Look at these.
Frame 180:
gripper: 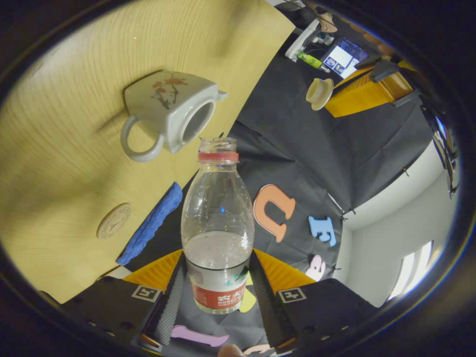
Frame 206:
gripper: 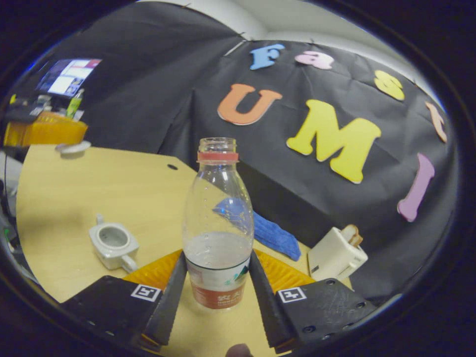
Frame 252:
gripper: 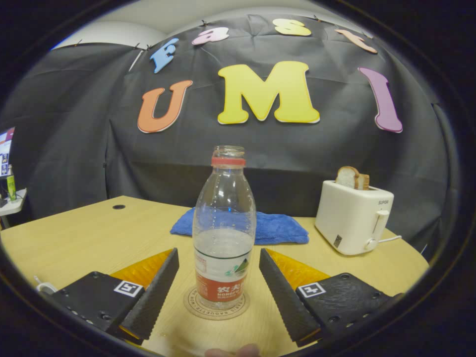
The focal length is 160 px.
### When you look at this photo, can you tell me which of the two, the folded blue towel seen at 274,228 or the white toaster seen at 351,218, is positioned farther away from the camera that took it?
The folded blue towel

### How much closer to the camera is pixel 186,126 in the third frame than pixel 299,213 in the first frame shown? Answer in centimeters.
42.2cm

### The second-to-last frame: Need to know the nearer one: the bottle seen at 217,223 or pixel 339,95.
The bottle seen at 217,223

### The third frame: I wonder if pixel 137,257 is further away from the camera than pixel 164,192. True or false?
False

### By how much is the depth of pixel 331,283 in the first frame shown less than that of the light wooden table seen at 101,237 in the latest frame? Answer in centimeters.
21.3cm

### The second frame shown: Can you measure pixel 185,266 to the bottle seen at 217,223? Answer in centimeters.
6.3cm

